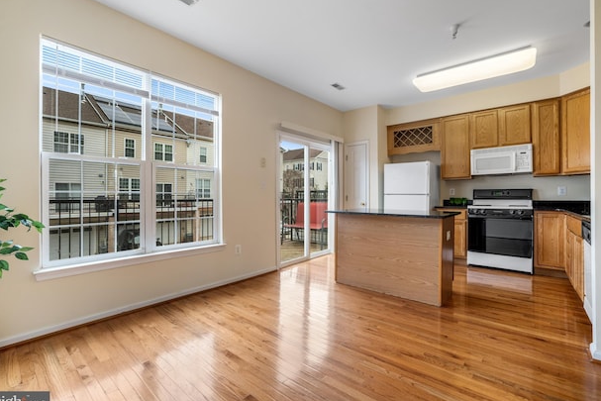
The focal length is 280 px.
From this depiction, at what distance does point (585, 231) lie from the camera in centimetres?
242

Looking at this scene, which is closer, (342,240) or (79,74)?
(79,74)

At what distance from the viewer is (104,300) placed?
2.47m

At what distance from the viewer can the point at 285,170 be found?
14.7 feet

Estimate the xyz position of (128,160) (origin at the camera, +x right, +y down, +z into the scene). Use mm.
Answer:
(-1644, -377, 2685)

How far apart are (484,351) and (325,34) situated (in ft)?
10.2

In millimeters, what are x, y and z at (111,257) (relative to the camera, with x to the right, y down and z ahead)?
(-1740, 528, 2582)

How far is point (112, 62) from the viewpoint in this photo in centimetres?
258

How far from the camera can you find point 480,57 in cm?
339

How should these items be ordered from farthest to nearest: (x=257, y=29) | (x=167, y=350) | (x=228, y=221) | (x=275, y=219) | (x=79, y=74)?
(x=275, y=219)
(x=228, y=221)
(x=257, y=29)
(x=79, y=74)
(x=167, y=350)

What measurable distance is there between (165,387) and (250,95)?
3274 mm

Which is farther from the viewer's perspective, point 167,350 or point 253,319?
point 253,319

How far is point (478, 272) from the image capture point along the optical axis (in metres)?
4.04

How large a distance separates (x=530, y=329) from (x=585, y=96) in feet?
10.4

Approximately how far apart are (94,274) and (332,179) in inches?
153

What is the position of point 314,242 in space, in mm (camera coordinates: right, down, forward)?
(257, 777, 5278)

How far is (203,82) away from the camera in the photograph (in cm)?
324

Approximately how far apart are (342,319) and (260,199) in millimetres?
1986

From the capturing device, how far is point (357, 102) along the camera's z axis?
5014 millimetres

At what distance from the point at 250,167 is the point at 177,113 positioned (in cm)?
109

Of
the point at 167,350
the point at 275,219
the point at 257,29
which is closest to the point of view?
the point at 167,350

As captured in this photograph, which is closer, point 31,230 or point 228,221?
point 31,230

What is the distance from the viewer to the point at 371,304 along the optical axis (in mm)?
2839
